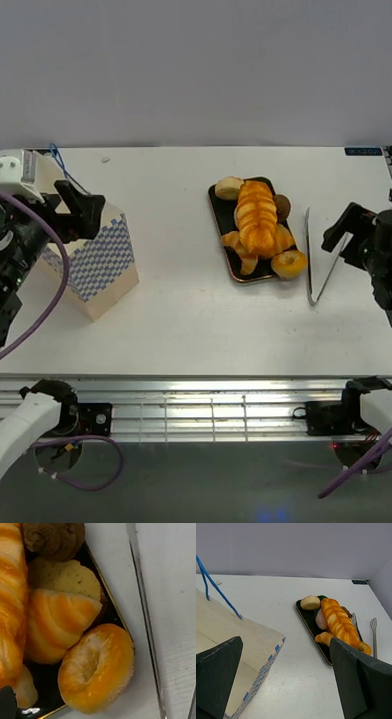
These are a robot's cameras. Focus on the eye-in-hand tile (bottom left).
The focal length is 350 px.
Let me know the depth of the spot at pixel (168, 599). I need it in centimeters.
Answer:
approximately 37.1 centimeters
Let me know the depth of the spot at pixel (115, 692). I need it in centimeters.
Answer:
approximately 30.0 centimeters
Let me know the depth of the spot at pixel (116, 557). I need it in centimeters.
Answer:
approximately 40.8 centimeters
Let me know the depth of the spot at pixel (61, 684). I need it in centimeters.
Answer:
approximately 33.3 centimeters
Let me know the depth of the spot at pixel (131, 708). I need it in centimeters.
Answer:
approximately 35.9 centimeters
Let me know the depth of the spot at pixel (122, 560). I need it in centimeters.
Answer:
approximately 40.4 centimeters
